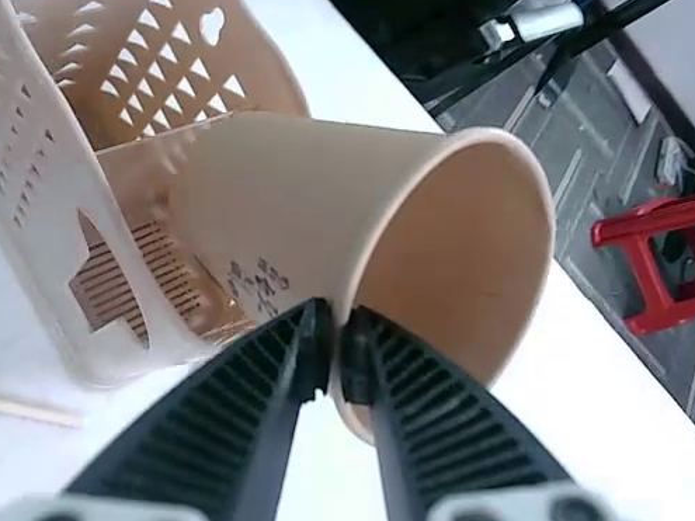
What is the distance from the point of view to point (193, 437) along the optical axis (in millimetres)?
93

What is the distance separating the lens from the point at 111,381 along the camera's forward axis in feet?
1.010

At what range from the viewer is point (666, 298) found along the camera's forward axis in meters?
1.517

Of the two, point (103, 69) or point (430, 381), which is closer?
point (430, 381)

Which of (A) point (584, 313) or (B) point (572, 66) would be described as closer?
(A) point (584, 313)

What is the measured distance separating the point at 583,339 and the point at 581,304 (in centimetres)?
2.9

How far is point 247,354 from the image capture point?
113mm

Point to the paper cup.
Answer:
[340, 216]

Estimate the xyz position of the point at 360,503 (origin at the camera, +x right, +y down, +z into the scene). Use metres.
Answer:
(0.007, 0.135, 0.360)

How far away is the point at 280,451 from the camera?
0.343ft

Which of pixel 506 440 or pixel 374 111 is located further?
pixel 374 111

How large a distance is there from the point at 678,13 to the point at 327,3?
150.1 cm

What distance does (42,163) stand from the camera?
0.222 metres

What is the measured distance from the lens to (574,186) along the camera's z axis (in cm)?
153.7

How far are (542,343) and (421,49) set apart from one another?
1.352ft

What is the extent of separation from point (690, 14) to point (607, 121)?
0.329 meters

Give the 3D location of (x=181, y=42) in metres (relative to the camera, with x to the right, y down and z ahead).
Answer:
(-0.070, -0.092, 0.268)

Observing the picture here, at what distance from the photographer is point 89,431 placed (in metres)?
0.300
